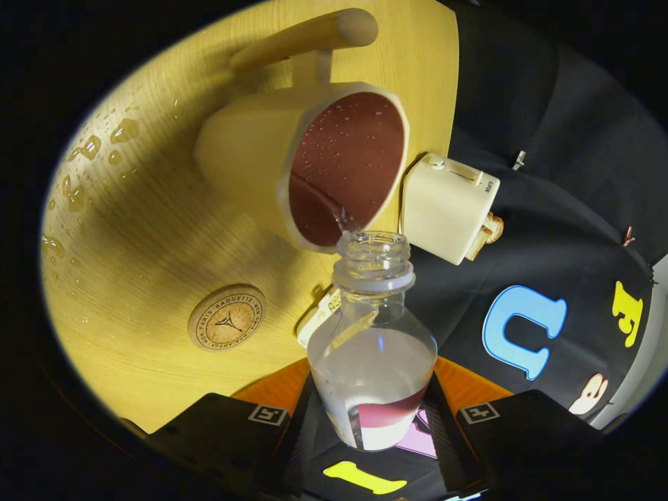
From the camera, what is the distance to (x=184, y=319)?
0.146 meters

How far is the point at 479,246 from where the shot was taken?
1.251 ft

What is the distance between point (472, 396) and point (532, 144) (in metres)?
1.143

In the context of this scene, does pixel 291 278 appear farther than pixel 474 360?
No

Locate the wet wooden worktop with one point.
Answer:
(133, 229)

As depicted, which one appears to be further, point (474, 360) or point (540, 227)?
point (540, 227)

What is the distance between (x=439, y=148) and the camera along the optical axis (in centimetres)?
48.3

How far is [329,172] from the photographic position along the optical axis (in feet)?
0.386

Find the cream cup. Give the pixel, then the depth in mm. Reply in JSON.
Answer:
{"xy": [251, 150], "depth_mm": 60}

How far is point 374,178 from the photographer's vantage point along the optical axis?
111 millimetres

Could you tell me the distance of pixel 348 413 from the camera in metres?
0.087

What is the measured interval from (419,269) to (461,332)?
252mm

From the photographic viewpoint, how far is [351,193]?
0.382 ft

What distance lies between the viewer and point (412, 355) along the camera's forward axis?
3.29 inches

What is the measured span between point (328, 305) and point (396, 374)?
26.8 cm

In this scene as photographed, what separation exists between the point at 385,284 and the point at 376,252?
14 mm

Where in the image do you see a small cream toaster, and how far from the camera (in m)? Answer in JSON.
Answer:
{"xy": [446, 205], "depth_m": 0.340}

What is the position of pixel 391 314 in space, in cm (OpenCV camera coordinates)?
(2.3, 3.1, 8.9)

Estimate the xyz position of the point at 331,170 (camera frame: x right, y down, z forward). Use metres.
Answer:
(-0.003, -0.049, 0.117)

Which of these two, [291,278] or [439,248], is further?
[439,248]
